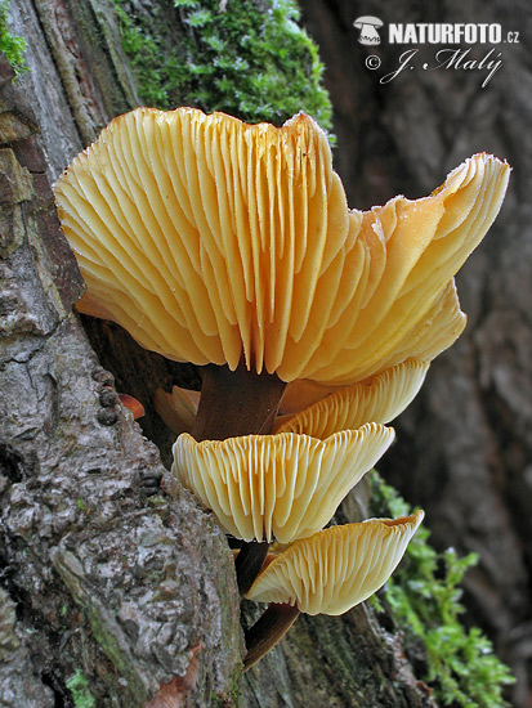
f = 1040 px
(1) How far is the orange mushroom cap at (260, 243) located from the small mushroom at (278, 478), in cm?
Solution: It's about 3.3 centimetres.
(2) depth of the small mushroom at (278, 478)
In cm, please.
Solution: 14.4 centimetres, roughly.
